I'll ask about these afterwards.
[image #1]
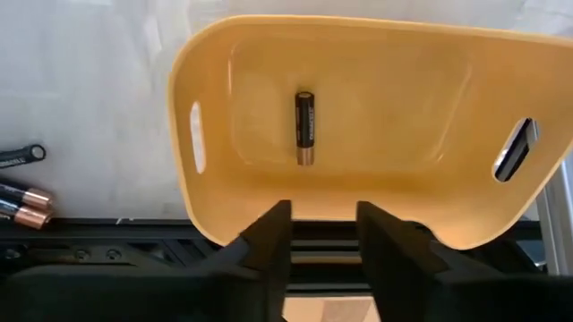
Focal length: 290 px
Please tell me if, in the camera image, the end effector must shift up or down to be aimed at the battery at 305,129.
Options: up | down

up

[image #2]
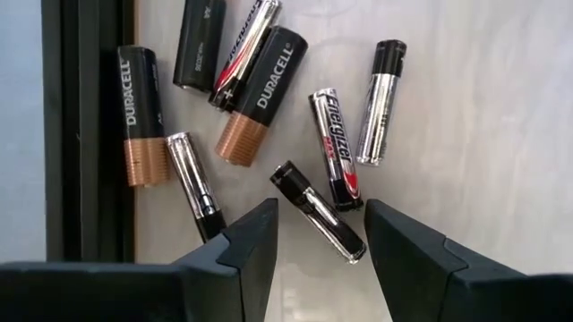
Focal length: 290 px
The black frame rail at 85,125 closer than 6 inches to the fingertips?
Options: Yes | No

Yes

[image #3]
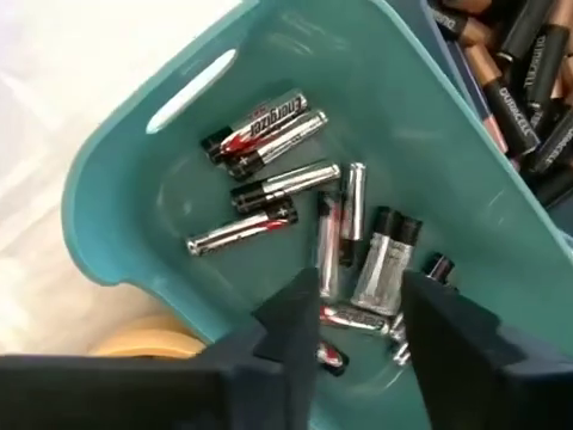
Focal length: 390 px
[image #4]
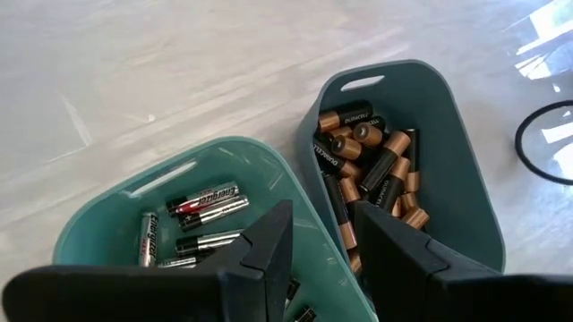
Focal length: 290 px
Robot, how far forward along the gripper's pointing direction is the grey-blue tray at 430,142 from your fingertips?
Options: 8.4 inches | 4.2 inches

4.2 inches

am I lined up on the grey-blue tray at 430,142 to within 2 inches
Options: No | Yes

No

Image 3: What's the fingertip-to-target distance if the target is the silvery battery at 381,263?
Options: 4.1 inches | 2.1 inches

2.1 inches

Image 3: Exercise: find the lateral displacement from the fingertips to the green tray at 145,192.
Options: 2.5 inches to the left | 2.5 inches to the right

2.5 inches to the left

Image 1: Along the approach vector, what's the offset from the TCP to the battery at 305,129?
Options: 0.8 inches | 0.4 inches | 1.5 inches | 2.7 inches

2.7 inches

